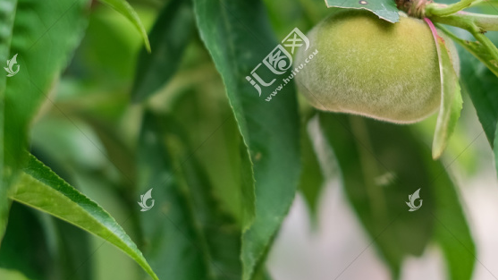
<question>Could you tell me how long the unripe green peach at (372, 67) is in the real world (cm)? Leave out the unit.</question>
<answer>3.9</answer>
